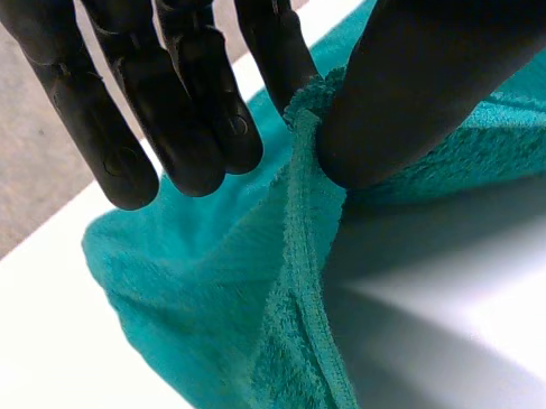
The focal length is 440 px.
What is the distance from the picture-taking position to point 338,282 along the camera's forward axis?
0.689 feet

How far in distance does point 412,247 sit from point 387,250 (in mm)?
11

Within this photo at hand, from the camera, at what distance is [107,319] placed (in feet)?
0.993

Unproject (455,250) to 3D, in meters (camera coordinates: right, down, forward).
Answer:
(0.078, 0.020, 0.193)

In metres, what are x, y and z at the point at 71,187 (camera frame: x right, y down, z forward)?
(-0.308, -0.025, 0.652)

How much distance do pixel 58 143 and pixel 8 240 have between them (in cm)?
16.1

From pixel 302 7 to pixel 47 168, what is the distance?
512 millimetres

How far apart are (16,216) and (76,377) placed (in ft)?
1.483

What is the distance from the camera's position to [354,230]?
0.753 feet

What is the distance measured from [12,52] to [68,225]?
0.852 ft

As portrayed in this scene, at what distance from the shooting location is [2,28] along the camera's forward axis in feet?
1.865

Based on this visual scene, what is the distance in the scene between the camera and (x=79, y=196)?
63.7 cm

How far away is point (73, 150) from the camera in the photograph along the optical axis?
645mm

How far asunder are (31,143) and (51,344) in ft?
1.317

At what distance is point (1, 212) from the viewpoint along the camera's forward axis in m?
0.615

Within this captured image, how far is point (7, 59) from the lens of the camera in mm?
578

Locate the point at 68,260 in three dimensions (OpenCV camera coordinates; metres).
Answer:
(-0.209, 0.058, 0.438)

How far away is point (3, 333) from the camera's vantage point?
378 millimetres
